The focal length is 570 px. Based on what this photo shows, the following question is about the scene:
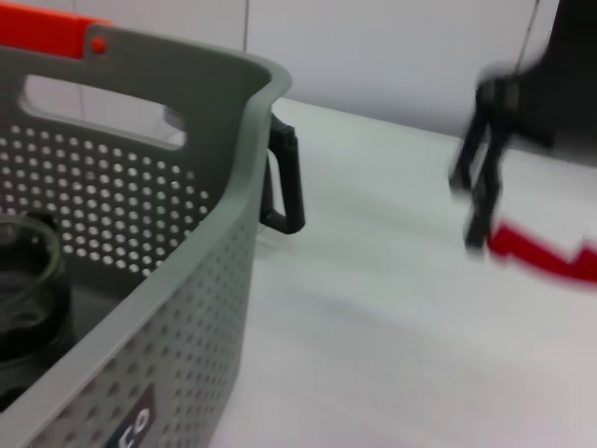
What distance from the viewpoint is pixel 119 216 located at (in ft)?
1.204

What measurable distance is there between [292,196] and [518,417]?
22.8cm

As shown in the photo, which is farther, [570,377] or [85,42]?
[570,377]

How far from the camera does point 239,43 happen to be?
2.703ft

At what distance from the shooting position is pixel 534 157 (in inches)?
30.31

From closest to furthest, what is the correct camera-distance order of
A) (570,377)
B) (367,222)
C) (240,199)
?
(240,199) → (570,377) → (367,222)

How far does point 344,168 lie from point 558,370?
33.7 cm

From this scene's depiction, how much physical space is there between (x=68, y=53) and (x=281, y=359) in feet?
0.751

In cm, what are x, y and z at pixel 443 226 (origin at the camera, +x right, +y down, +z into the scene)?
(15.1, -0.2, 57.1)

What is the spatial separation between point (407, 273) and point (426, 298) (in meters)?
0.035

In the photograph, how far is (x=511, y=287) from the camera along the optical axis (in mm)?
490

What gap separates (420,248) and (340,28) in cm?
40.9

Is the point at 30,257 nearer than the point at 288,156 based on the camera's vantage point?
Yes

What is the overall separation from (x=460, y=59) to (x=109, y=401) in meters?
0.724

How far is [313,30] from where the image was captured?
81.3 cm

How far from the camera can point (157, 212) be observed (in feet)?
1.170

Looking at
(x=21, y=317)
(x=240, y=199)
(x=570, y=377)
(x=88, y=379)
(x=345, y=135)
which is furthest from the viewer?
(x=345, y=135)

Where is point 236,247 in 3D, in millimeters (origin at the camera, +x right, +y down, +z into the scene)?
(-26, 9, 267)

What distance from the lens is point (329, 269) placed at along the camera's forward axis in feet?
1.576

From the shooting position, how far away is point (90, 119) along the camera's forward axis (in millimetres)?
555

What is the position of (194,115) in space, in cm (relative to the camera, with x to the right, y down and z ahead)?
(-5.5, -6.3, 31.8)

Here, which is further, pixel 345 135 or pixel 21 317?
pixel 345 135

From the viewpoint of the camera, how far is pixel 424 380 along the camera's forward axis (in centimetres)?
37.8
